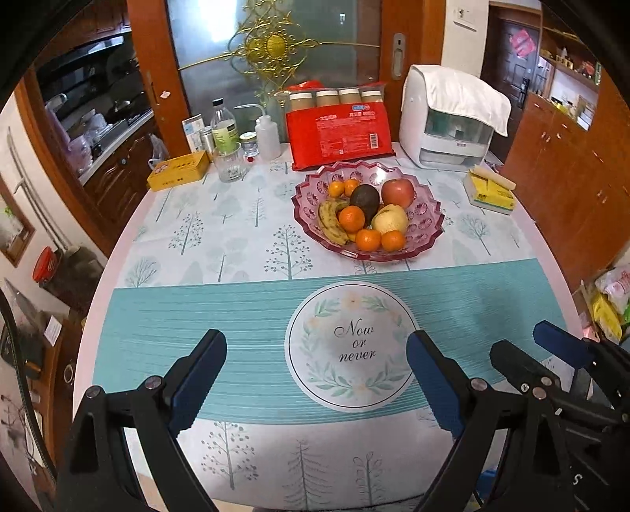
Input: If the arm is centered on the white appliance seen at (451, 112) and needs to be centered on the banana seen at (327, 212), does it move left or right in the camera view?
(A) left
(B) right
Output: (A) left
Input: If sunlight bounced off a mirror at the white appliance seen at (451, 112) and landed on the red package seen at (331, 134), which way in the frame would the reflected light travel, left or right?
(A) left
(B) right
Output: (A) left
